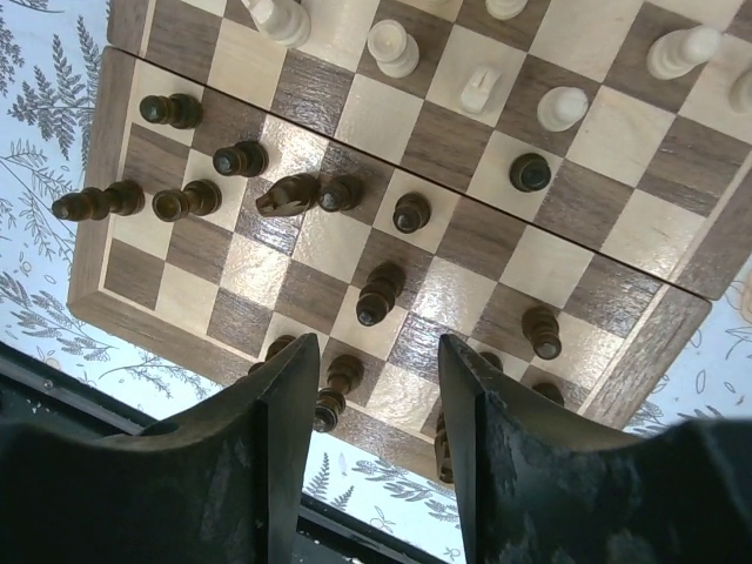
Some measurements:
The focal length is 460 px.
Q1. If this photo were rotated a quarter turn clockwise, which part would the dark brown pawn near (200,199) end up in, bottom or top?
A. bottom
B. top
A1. B.

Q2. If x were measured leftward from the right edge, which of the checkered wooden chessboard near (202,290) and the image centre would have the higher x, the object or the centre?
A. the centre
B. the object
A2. B.

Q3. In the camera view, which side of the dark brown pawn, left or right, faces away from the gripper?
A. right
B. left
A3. B.

